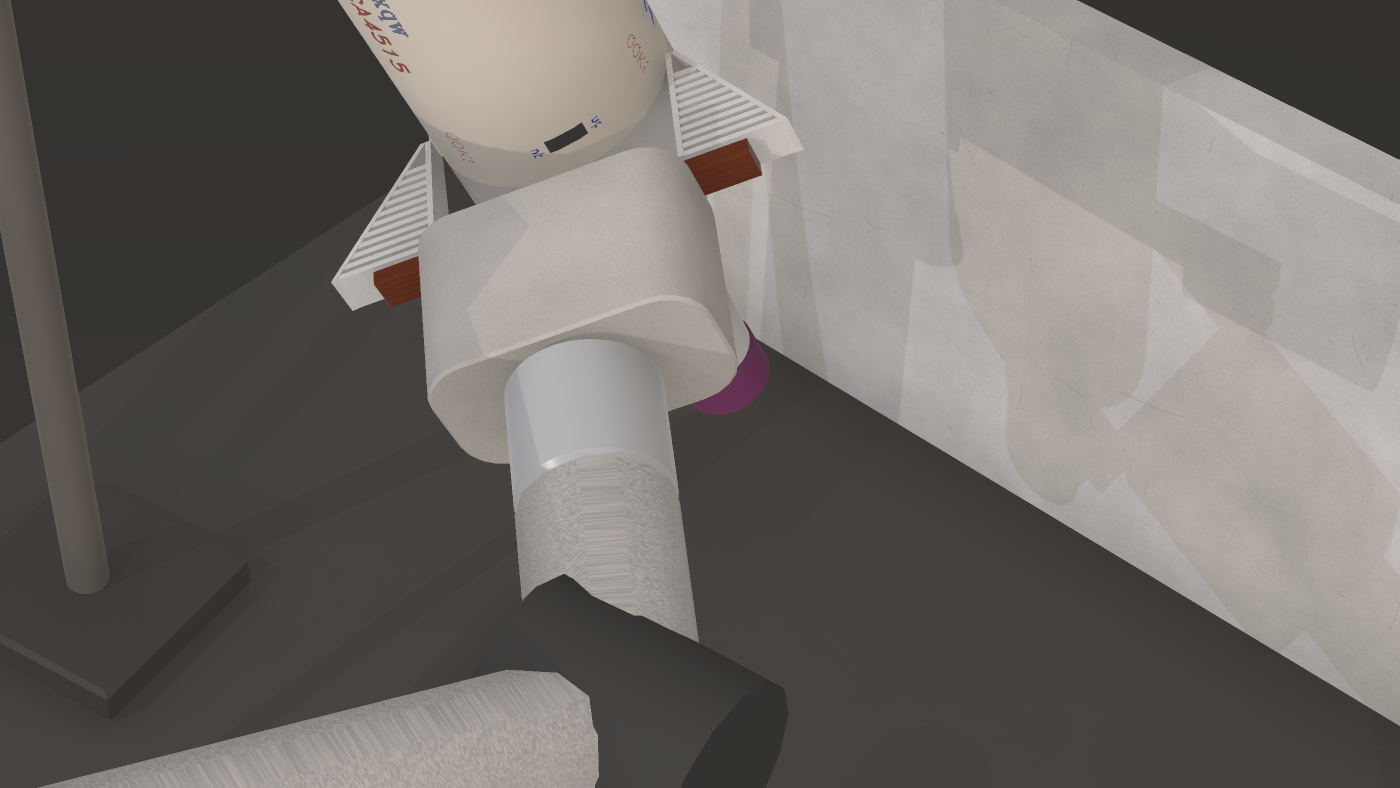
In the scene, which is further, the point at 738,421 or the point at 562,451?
the point at 738,421

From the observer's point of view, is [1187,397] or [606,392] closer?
[606,392]

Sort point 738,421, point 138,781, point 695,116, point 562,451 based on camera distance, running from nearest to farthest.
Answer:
point 138,781
point 562,451
point 695,116
point 738,421

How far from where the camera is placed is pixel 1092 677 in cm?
104.1

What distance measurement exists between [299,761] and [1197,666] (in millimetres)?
491

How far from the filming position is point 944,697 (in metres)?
1.03

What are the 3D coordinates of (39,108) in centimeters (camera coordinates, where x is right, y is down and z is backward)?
(-54.4, -23.5, -233.5)

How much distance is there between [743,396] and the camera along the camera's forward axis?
0.95 meters

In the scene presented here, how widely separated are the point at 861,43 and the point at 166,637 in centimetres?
33.2

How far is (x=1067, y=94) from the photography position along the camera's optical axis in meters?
0.98

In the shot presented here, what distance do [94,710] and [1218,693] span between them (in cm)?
40.7

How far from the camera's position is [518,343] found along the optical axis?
76.0cm

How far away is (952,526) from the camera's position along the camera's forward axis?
1095 millimetres

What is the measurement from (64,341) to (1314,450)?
0.43 m

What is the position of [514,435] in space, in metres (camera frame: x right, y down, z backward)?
(-0.049, 0.011, -0.752)

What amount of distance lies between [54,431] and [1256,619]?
441 millimetres

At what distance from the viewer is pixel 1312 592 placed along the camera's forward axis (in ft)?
3.35

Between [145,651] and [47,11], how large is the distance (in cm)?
151.8

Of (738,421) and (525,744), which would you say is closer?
(525,744)

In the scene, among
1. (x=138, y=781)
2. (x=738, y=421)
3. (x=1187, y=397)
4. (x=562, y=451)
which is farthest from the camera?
(x=738, y=421)

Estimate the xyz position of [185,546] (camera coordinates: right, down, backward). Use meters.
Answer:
(-0.192, 0.057, -1.056)

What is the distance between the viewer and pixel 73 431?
984 millimetres

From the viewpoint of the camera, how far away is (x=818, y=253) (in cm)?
111.3
